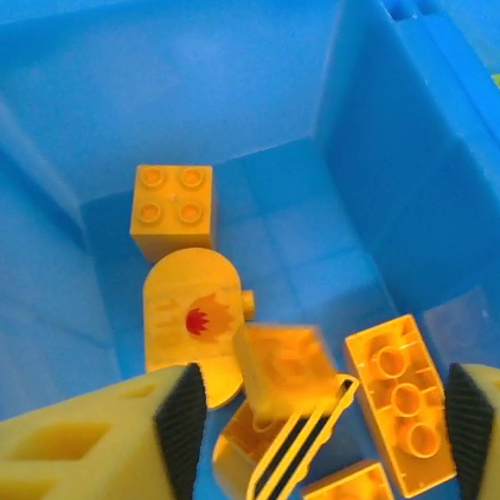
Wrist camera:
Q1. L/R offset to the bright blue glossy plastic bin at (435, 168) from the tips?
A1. right 38 millimetres

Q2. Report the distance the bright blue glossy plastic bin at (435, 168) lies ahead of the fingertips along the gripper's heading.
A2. 80 millimetres

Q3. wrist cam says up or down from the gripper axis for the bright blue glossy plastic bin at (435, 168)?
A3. up

